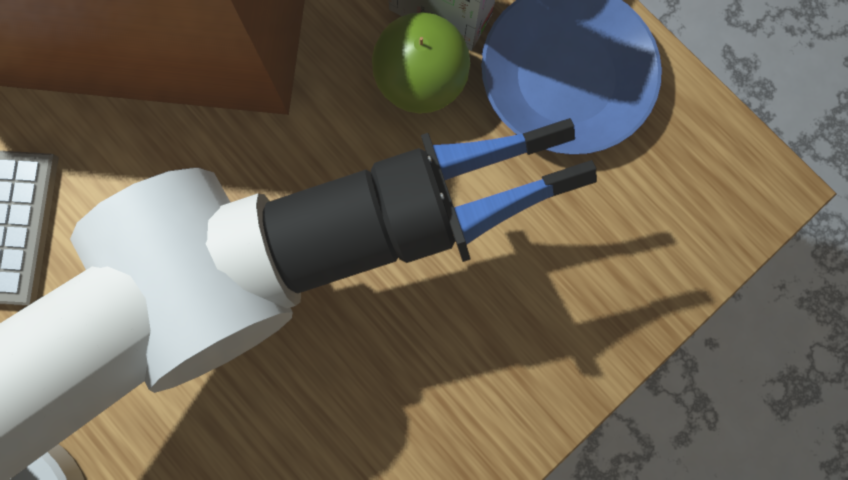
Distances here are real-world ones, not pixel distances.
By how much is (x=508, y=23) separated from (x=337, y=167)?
0.196m

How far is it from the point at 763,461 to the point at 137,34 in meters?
1.390

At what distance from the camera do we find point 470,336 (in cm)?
62.2

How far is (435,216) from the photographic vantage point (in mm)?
476

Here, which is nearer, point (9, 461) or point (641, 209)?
point (9, 461)

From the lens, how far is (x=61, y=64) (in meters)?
0.588

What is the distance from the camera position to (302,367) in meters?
0.616

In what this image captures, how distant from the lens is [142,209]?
0.471m

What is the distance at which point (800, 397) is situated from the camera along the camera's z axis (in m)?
1.464

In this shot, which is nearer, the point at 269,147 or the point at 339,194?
the point at 339,194

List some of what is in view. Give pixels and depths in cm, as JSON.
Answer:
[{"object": "plate", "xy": [572, 69], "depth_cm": 65.9}]

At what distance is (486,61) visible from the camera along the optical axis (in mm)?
639

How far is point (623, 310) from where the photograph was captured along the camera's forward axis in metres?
0.627

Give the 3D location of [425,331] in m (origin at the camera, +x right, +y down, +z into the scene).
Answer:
(0.001, 0.077, 0.622)

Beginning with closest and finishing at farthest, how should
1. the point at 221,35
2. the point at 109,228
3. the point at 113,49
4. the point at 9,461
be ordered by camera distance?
the point at 9,461 → the point at 109,228 → the point at 221,35 → the point at 113,49

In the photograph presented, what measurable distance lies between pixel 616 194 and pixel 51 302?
0.446 m

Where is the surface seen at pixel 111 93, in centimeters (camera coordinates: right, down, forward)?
(-27.3, -12.8, 64.6)

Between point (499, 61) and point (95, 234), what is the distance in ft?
1.185
